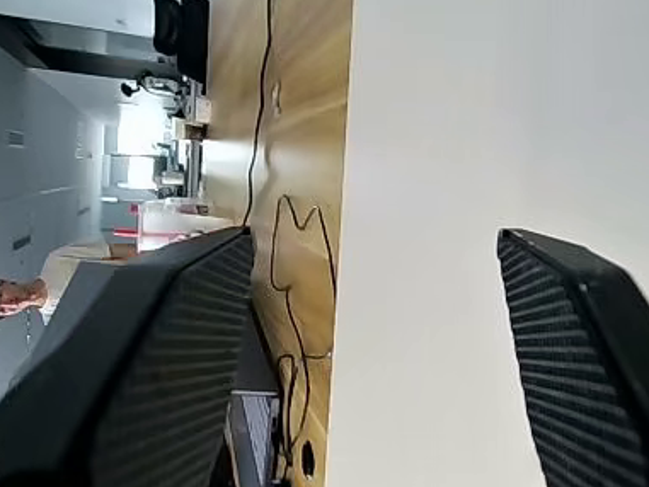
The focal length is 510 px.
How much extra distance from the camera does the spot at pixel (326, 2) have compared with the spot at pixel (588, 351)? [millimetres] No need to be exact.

406 millimeters

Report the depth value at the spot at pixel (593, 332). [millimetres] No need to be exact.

60 millimeters

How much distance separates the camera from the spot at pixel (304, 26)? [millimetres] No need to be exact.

545 millimeters

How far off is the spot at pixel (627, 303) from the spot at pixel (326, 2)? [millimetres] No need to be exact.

466 millimeters

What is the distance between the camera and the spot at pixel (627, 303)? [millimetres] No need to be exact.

62 millimeters

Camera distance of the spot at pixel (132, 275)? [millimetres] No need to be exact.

76 millimeters

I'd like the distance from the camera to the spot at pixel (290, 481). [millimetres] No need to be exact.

504 millimeters

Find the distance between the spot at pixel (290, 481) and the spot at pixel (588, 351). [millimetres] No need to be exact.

494 millimeters

